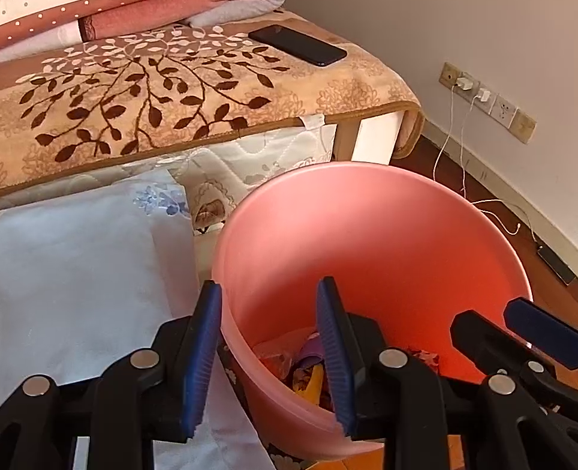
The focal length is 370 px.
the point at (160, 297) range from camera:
224 millimeters.
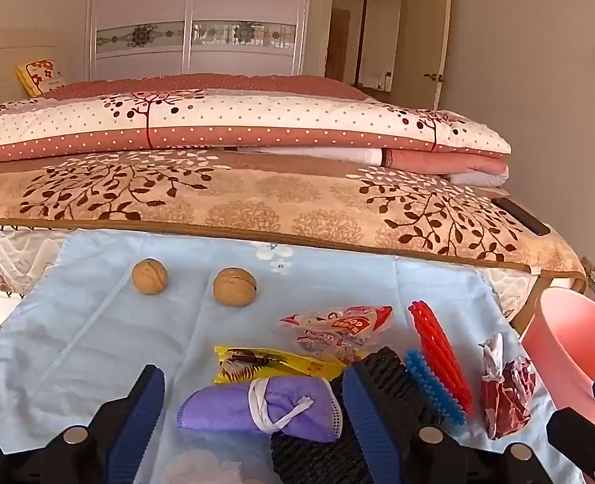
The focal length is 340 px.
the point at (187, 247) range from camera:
356 millimeters.
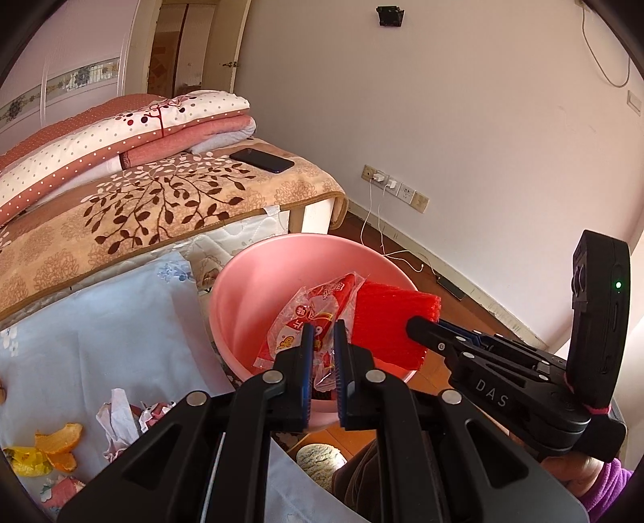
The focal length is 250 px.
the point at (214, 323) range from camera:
193 millimeters.
